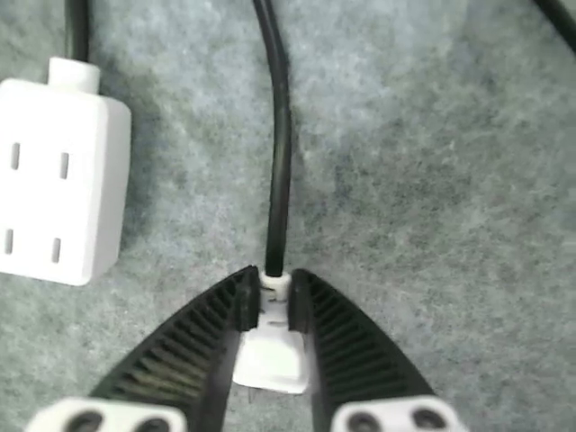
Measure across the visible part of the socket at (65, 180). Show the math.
Real size ≈ 5.4 cm
Edge pixels: (65, 85), (65, 283)
Size in the image = 283 - 85 = 198 px
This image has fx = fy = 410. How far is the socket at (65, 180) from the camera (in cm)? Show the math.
Distance = focal length × real size / size in the image = 410 × 5.4 / 198 = 11.2 cm
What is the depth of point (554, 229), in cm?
12.8
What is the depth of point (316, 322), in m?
0.10
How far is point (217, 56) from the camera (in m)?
0.12
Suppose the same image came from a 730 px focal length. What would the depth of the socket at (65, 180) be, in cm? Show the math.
Distance = focal length × real size / size in the image = 730 × 5.4 / 198 = 19.9 cm
